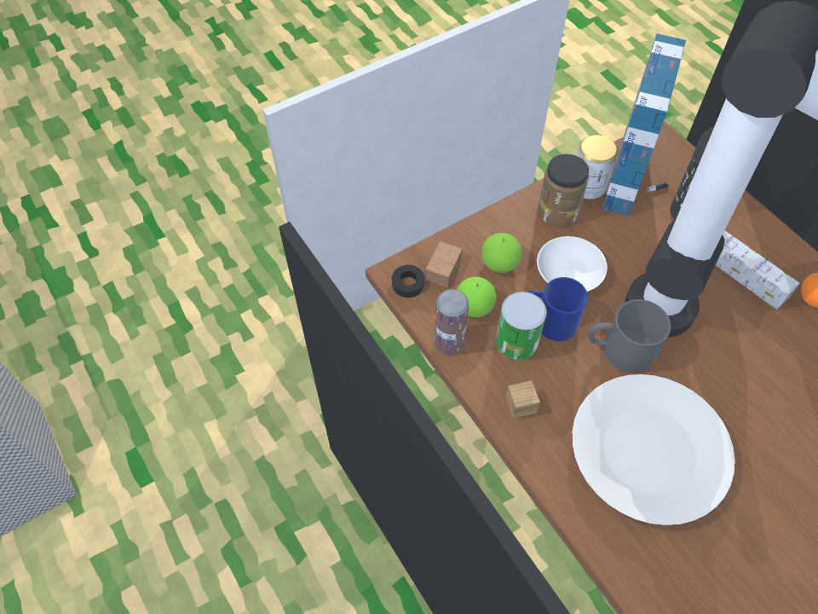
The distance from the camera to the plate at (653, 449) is 1.2 meters.
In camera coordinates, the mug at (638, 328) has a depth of 1.3 meters.
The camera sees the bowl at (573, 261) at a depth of 1.4 meters.
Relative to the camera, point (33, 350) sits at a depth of 2.2 meters.
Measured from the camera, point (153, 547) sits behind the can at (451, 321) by 0.6 meters.
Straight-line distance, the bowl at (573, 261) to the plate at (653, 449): 0.4 meters.
